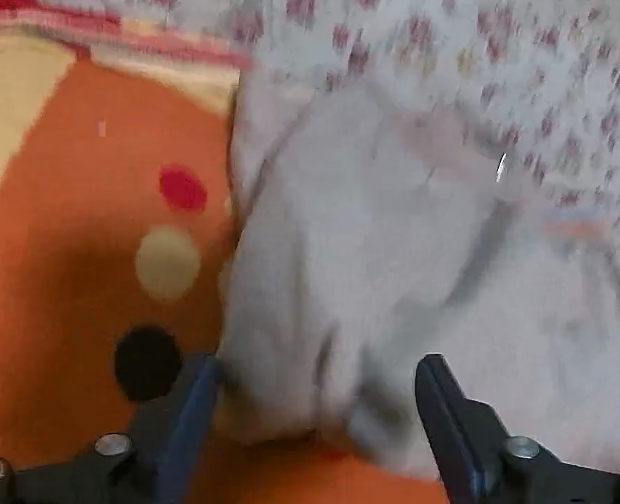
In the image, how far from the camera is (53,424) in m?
0.123

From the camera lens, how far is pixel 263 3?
1.008 feet

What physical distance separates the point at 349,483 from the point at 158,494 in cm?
12.1

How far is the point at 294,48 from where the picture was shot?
0.332m

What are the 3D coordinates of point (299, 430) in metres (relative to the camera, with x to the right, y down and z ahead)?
(-0.004, 0.067, 0.154)

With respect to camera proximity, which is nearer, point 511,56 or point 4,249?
point 4,249

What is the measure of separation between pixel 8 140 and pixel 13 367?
12.0 cm

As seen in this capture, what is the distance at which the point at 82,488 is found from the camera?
0.062 metres

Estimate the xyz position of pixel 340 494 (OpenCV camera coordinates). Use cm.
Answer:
(1.3, 10.0, 16.1)

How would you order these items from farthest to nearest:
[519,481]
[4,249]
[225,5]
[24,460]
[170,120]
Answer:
[225,5] → [170,120] → [4,249] → [24,460] → [519,481]

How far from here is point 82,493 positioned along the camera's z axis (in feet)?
0.200

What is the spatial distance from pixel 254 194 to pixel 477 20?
1.003 ft

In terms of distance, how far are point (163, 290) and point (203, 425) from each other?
93mm

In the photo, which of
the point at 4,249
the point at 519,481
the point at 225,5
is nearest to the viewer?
the point at 519,481

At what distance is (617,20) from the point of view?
39.9 centimetres

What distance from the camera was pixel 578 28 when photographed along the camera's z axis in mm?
403

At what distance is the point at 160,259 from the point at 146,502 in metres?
0.137

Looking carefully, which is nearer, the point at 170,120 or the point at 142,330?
the point at 142,330

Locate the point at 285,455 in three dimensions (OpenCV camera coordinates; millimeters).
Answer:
(-10, 81, 160)

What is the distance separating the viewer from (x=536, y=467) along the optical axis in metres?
0.069

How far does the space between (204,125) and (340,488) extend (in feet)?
0.749

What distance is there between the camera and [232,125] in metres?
0.292

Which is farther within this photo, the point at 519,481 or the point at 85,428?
the point at 85,428
